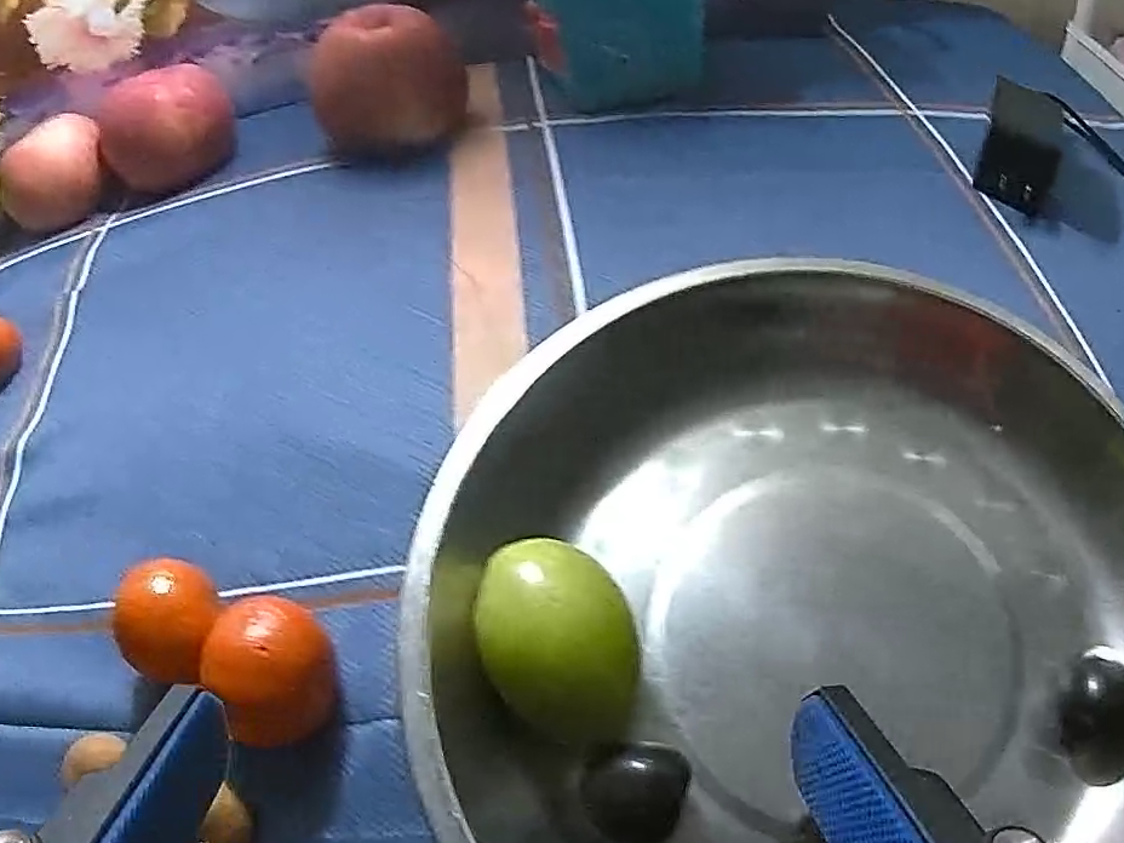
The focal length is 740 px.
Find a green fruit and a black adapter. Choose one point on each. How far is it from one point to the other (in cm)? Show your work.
Green fruit: at (551, 615), depth: about 16.8 cm
Black adapter: at (1015, 172), depth: about 25.4 cm
Difference in the image plane: about 27.9 cm
Depth difference = 25.4 - 16.8 = 8.6 cm
Distance = sqrt(difference in the image plane^2 + depth difference^2) = sqrt(27.9^2 + 8.6^2) = 29.2 cm
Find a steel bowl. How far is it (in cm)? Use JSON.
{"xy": [826, 472], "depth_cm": 21.6}
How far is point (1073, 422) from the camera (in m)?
0.185
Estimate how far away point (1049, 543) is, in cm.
18.8
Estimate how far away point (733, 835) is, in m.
0.166
